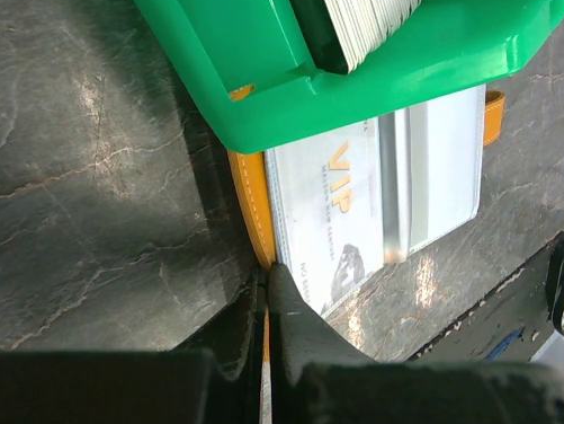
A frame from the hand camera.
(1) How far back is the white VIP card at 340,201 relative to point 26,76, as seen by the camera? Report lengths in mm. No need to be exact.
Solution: 64
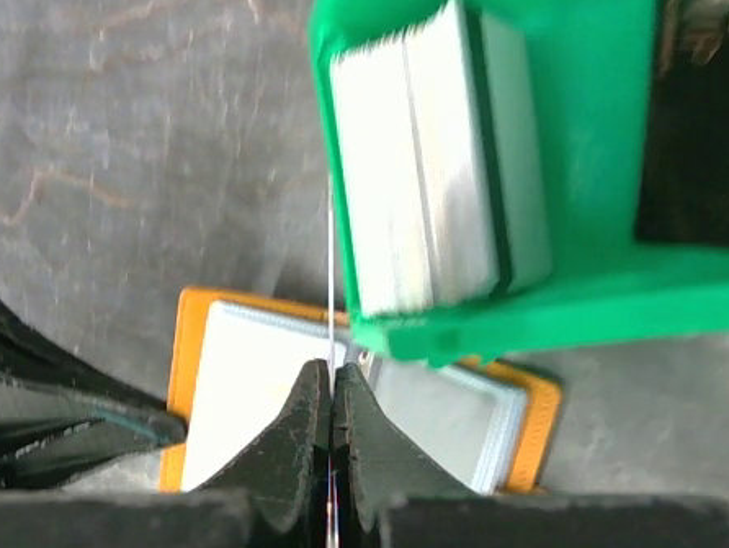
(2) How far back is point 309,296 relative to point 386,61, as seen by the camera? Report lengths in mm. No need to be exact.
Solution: 85
